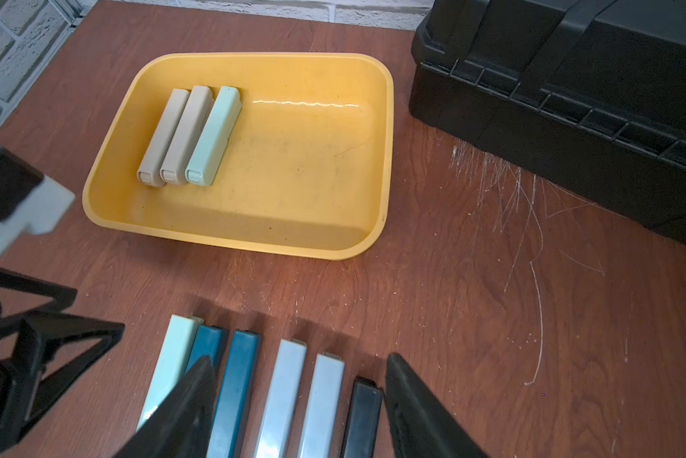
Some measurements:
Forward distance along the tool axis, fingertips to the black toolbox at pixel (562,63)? The approach depth from the fingertips to the black toolbox at pixel (562,63) is about 19.3 centimeters.
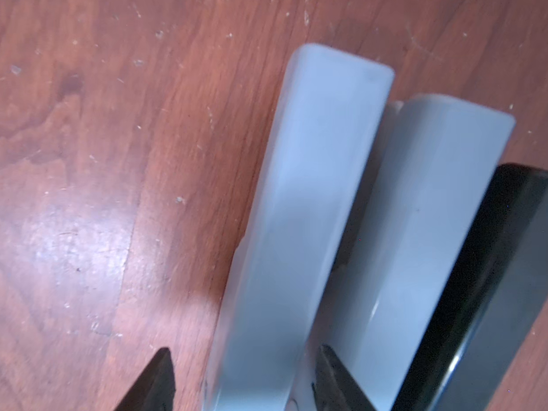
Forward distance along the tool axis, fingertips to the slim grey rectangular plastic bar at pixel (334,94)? The approach depth from the fingertips to the slim grey rectangular plastic bar at pixel (334,94) is about 2.1 centimeters.
